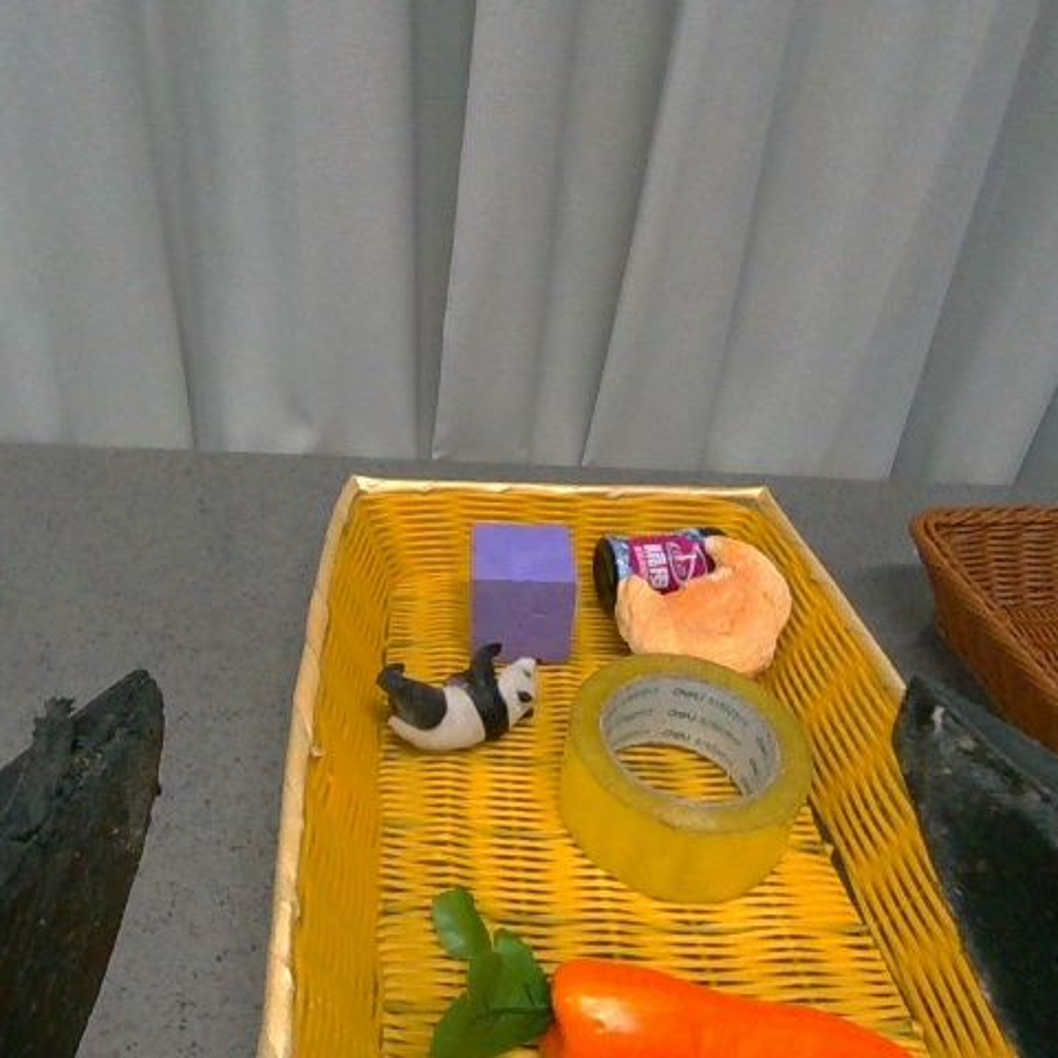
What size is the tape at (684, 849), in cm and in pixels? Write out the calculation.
Actual size ~ 10.2 cm
Edges: (565, 759), (804, 799)
Size in the image = sqrt((804 - 565)**2 + (799 - 759)**2) = 242 px
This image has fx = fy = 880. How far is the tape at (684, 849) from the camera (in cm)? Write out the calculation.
Distance from the camera = focal length * actual size / size in the image = 880 * 10.2 / 242 = 37.1 cm
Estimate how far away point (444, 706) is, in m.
0.43
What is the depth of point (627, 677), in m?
0.43
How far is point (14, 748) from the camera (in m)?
0.45
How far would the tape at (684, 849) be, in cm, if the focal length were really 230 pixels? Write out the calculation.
Distance from the camera = focal length * actual size / size in the image = 230 * 10.2 / 242 = 9.7 cm
